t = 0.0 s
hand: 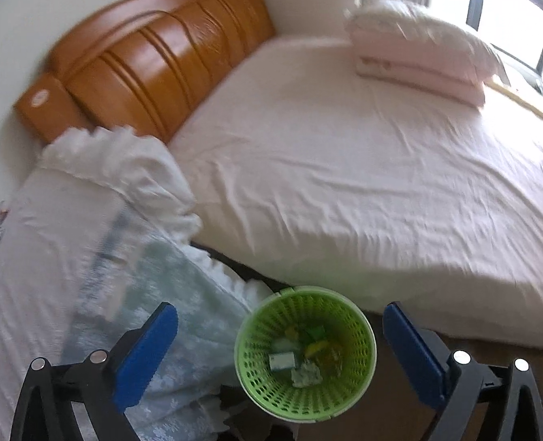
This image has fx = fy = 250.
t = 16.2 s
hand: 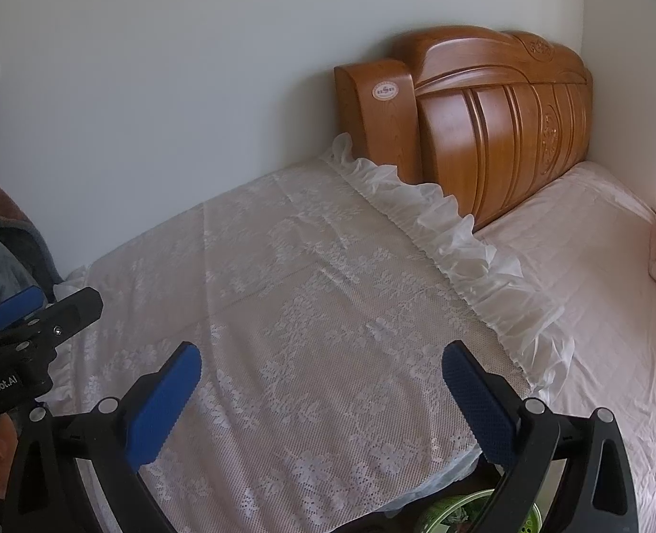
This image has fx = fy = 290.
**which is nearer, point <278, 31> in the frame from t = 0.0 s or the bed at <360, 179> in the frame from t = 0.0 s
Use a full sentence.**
Comparing point <278, 31> in the frame from t = 0.0 s and the bed at <360, 179> in the frame from t = 0.0 s, the smaller distance from the camera belongs to the bed at <360, 179> in the frame from t = 0.0 s.

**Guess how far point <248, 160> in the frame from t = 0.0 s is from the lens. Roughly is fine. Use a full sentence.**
Looking through the camera, point <248, 160> in the frame from t = 0.0 s is about 0.71 m away.

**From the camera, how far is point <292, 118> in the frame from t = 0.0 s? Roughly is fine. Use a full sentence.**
Point <292, 118> in the frame from t = 0.0 s sits 0.80 m from the camera.

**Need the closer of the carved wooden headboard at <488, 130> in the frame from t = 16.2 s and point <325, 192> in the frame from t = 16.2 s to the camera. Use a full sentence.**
For the carved wooden headboard at <488, 130> in the frame from t = 16.2 s versus point <325, 192> in the frame from t = 16.2 s, closer to the camera is point <325, 192> in the frame from t = 16.2 s.

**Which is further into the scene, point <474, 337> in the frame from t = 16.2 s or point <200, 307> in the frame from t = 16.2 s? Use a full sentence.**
Comparing point <200, 307> in the frame from t = 16.2 s and point <474, 337> in the frame from t = 16.2 s, the more distant object is point <200, 307> in the frame from t = 16.2 s.

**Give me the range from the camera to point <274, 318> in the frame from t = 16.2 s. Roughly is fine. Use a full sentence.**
From where the picture was taken, point <274, 318> in the frame from t = 16.2 s is about 0.35 m away.

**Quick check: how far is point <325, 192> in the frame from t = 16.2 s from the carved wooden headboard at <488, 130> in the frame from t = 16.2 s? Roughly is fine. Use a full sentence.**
The carved wooden headboard at <488, 130> in the frame from t = 16.2 s lies at a distance from point <325, 192> in the frame from t = 16.2 s of about 0.46 m.

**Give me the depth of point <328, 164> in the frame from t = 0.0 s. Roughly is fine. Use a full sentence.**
The distance between the lens and point <328, 164> in the frame from t = 0.0 s is 0.67 m.

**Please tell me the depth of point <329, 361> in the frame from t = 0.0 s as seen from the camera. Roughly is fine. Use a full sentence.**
In camera coordinates, point <329, 361> in the frame from t = 0.0 s has a depth of 0.57 m.

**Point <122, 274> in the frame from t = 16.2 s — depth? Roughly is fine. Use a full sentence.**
Point <122, 274> in the frame from t = 16.2 s sits 0.44 m from the camera.

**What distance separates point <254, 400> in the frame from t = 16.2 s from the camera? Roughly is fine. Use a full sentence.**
In camera coordinates, point <254, 400> in the frame from t = 16.2 s has a depth of 0.28 m.

